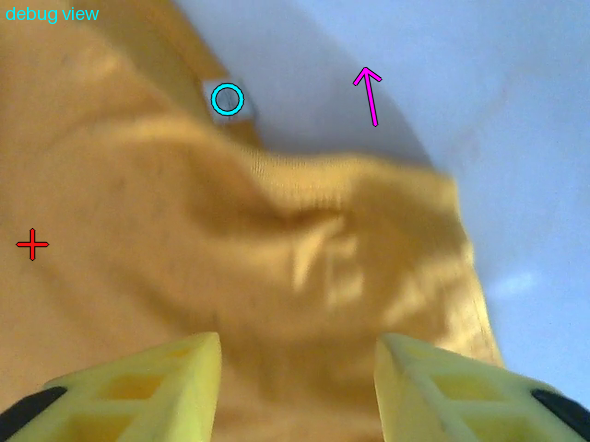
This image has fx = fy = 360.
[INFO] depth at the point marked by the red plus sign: 0.173 m
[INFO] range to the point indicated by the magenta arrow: 0.122 m
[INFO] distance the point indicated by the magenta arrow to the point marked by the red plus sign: 0.170 m
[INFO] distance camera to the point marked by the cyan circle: 0.133 m
